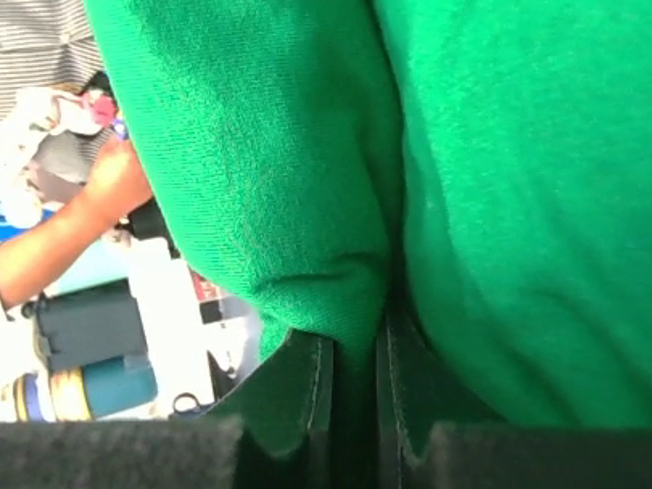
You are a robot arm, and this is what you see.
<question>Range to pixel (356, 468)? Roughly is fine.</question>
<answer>About 11 centimetres.</answer>
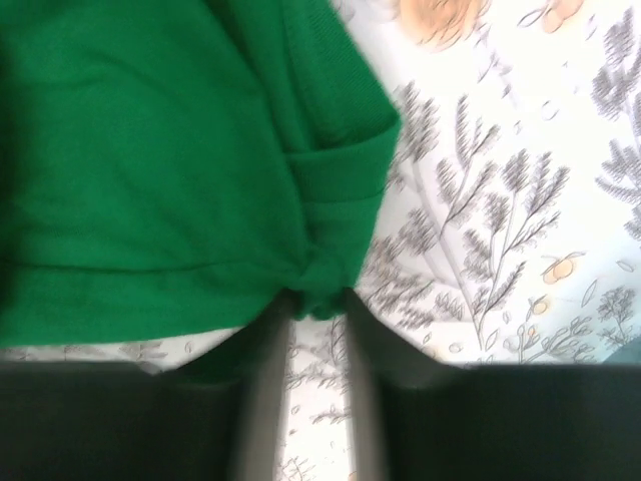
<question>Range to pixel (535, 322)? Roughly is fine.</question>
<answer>About 18 centimetres.</answer>
